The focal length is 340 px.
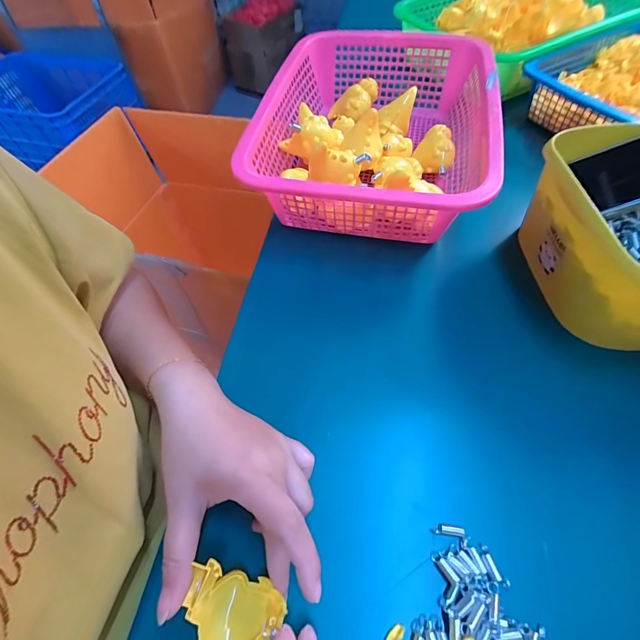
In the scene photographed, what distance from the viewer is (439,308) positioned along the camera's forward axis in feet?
1.385

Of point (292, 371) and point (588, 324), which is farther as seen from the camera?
point (292, 371)

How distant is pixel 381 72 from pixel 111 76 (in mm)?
1357

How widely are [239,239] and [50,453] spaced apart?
826 millimetres

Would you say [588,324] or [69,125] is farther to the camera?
[69,125]

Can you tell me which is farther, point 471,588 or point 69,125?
point 69,125

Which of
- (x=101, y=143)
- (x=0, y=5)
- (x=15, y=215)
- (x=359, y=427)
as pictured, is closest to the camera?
(x=15, y=215)

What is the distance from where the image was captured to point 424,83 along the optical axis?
1.665 feet

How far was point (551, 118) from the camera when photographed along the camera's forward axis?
1.539ft

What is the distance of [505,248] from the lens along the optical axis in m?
0.393

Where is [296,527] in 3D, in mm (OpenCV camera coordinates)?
(-15, 129, 212)

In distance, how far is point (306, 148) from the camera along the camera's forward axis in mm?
408

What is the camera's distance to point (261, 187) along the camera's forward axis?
0.329 meters

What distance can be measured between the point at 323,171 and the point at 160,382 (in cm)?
25.6

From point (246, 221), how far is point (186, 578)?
830mm

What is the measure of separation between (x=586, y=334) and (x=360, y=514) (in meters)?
0.330

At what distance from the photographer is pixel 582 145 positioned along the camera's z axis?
1.076ft

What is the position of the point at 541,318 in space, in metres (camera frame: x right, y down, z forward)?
(0.245, -0.002, 0.377)

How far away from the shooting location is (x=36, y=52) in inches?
55.84

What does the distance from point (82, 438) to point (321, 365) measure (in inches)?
12.81

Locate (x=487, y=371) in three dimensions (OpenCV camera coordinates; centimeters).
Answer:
(20.4, 6.3, 41.5)

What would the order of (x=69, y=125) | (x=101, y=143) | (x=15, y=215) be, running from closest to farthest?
(x=15, y=215) < (x=101, y=143) < (x=69, y=125)

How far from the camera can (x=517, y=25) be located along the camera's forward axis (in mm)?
520
